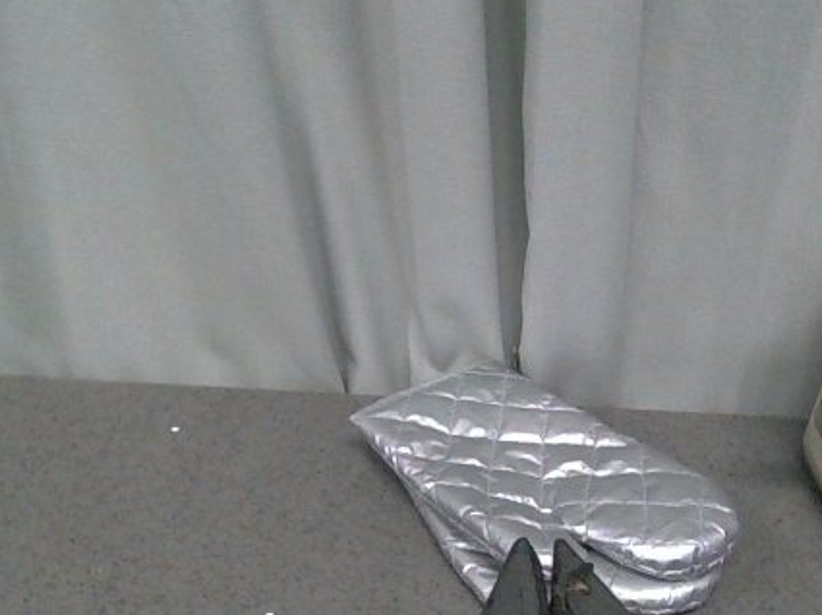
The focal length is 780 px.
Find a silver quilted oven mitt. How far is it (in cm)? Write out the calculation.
Position in the image: (498, 461)
Edges: (363, 410), (702, 599)
Apparent span = √((702 - 363)² + (599 - 410)²) = 388 px
Actual span ≈ 27.9 cm
Depth = focal length · actual span / apparent span = 780 · 27.9 / 388 = 56.1 cm
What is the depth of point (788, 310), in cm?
62.0
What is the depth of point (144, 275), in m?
0.64
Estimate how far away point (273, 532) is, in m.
0.53
